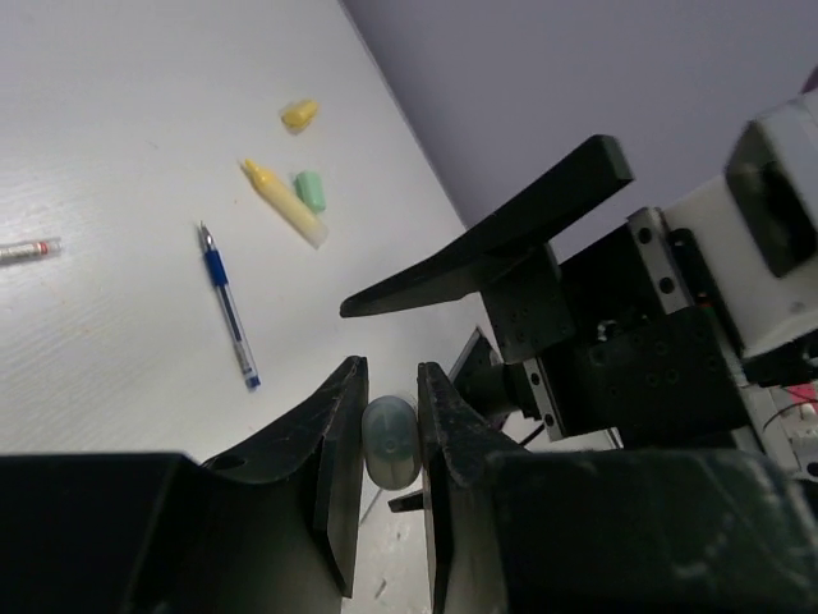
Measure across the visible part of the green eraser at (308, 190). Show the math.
Physical span ≈ 4.1 cm
Opposite edges: (305, 172), (313, 211)
Apparent span = √((313 - 305)² + (211 - 172)²) = 40 px
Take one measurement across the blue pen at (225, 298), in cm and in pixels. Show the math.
Physical span ≈ 13.8 cm
Opposite edges: (200, 223), (255, 387)
Apparent span = √((255 - 200)² + (387 - 223)²) = 173 px
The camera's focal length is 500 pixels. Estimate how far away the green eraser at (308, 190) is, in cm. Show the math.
Distance = focal length · physical span / apparent span = 500 · 4.1 / 40 = 51.2 cm
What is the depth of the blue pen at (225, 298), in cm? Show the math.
Distance = focal length · physical span / apparent span = 500 · 13.8 / 173 = 39.9 cm
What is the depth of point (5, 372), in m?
0.27
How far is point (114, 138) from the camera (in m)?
0.36
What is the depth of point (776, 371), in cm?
25.5
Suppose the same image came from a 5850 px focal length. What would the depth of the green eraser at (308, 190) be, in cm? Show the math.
Distance = focal length · physical span / apparent span = 5850 · 4.1 / 40 = 599.6 cm
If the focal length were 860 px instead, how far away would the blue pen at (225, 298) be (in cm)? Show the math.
Distance = focal length · physical span / apparent span = 860 · 13.8 / 173 = 68.6 cm
